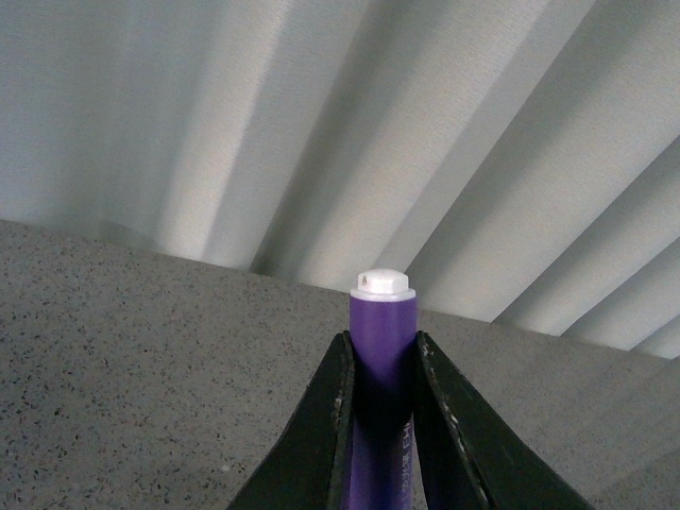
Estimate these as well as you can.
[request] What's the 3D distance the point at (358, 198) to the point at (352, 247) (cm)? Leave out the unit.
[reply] 5.1
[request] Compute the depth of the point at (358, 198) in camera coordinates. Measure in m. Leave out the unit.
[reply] 0.386
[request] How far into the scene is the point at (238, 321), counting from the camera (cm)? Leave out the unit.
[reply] 35.0
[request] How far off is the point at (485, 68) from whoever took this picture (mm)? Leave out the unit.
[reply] 305
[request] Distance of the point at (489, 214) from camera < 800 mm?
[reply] Yes.
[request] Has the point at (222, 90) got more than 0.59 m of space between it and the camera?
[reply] No.
